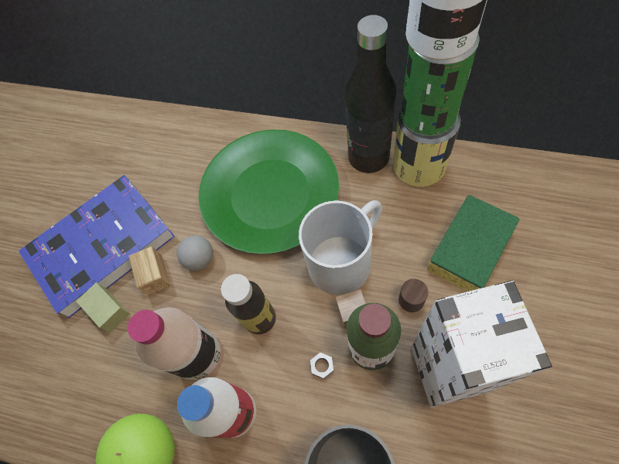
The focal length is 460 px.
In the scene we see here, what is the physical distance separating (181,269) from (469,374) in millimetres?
411

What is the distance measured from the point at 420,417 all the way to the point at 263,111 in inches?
47.91

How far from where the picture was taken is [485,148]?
65.9 cm

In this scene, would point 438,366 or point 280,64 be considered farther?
point 280,64

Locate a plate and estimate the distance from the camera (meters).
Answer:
(265, 189), 0.663 meters

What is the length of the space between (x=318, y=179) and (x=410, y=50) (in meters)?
0.24

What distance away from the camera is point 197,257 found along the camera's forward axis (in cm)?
59.0

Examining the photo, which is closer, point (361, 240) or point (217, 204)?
point (361, 240)

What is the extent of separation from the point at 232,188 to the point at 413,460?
41.8 cm

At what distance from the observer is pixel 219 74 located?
1.63 meters

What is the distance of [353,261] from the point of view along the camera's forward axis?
50.1 cm

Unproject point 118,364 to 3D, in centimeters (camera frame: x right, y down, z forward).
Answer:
(-24.0, 16.7, 58.4)

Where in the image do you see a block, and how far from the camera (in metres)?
(148, 271), 0.595 metres

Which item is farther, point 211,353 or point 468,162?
point 468,162

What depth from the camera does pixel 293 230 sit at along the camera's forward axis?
2.048 feet

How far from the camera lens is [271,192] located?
66.0cm

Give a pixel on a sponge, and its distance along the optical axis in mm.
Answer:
(473,244), 564 mm

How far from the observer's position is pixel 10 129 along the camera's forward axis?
30.07 inches

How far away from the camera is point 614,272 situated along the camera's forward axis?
0.57m

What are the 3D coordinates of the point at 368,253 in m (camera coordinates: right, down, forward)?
(0.066, 0.024, 0.521)
